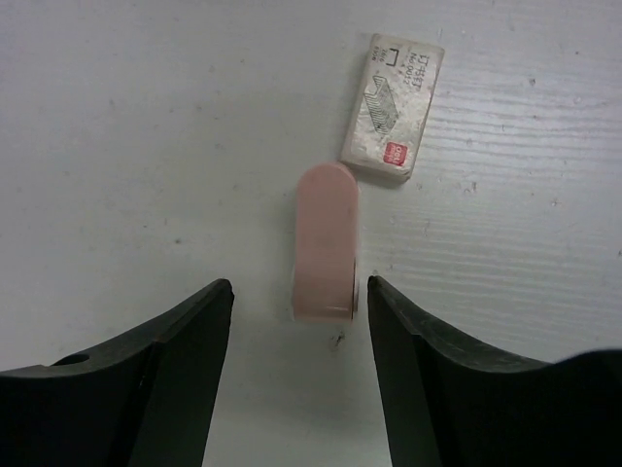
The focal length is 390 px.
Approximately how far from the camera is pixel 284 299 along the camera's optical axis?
0.578 feet

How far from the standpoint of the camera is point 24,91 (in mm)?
188

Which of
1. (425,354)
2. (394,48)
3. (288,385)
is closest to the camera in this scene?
(425,354)

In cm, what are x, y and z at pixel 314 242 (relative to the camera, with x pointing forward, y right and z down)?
(14.7, 0.1, 0.2)

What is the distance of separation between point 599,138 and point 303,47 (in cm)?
13.3

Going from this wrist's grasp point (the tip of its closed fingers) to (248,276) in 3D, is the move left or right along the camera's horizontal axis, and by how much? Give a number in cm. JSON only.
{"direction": "left", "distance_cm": 2.5}

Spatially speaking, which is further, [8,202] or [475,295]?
[8,202]

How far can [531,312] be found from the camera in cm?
16.5

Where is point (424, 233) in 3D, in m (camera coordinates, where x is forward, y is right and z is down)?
(0.169, 0.049, -0.001)

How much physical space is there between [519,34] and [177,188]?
16.6 cm

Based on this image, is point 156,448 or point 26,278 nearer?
point 156,448

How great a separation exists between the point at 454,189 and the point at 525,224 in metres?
0.034

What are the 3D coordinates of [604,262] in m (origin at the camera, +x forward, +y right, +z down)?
(0.161, 0.124, 0.011)

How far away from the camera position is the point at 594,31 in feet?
0.526

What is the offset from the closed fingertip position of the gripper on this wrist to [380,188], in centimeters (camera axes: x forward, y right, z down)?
(2.1, 3.5, -4.0)

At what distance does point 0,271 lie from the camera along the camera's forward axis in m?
0.191

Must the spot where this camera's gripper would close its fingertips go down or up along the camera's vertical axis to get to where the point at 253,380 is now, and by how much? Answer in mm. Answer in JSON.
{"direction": "down", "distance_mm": 48}

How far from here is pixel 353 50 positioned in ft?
0.560

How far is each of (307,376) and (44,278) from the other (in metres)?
0.138

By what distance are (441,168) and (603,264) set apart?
7.9 cm

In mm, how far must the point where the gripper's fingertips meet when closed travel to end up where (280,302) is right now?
31

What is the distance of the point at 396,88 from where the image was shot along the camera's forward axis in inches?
6.10

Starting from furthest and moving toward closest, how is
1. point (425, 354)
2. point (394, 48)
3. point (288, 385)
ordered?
point (288, 385) > point (394, 48) > point (425, 354)

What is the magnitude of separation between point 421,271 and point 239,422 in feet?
0.359

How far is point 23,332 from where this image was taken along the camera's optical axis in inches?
7.47

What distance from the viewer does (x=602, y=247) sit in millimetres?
161
